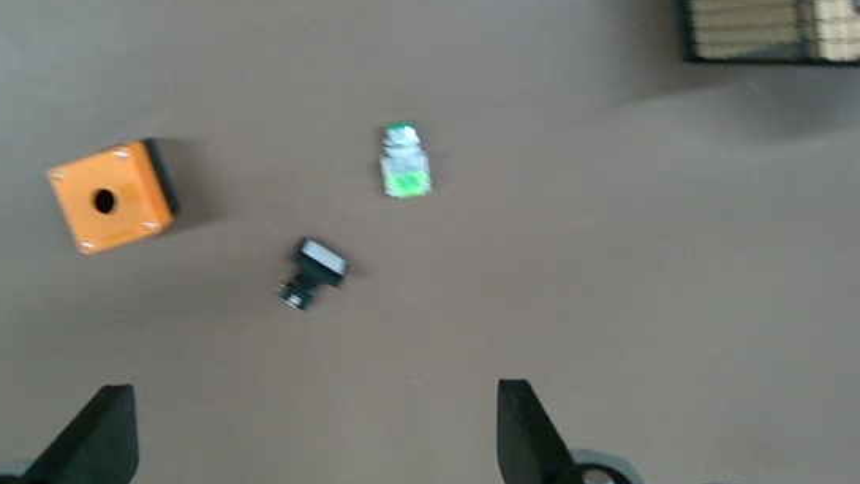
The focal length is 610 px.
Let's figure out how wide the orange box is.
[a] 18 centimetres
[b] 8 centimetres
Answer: [b]
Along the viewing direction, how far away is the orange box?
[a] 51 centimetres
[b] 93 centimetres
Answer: [a]
